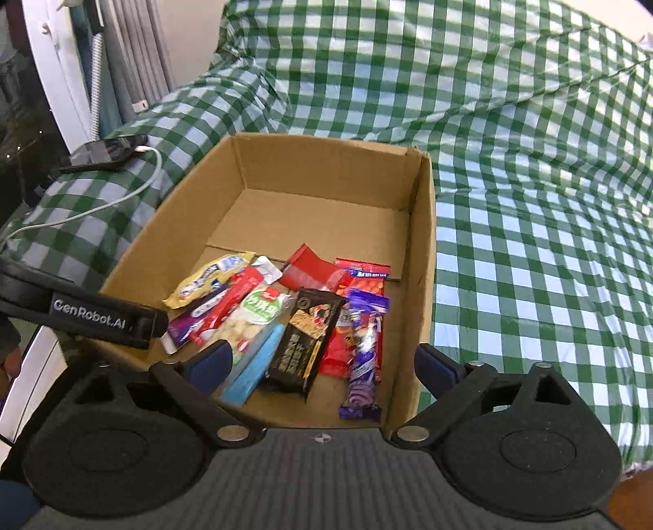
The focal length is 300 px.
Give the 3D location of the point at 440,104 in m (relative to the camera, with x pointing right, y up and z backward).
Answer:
(0.244, 0.349, -0.529)

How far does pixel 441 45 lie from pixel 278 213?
48.9 cm

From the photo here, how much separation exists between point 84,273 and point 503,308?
509 mm

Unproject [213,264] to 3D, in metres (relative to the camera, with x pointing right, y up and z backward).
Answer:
(-0.125, 0.009, -0.333)

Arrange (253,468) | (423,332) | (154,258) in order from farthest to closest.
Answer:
(154,258) > (423,332) > (253,468)

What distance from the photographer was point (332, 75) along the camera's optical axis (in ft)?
1.85

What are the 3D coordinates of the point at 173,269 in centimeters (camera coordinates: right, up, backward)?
(-17.5, 0.4, -32.9)

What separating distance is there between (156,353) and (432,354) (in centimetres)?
29.0

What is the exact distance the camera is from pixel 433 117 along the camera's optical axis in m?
0.51

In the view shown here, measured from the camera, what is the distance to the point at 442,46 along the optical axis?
0.46 metres

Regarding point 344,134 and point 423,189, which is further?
point 344,134

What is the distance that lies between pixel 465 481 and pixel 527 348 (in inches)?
13.66

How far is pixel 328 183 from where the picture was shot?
0.42 meters

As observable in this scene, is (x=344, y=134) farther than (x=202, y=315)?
Yes

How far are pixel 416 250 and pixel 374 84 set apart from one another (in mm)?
444

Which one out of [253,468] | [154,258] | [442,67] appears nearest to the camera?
[253,468]

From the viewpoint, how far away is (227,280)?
342 millimetres

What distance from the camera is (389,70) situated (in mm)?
528

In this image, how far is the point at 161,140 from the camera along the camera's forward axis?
1.248 ft

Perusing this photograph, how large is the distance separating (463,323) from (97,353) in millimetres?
374

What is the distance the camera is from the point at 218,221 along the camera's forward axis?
411 mm

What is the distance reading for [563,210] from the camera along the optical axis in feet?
1.47
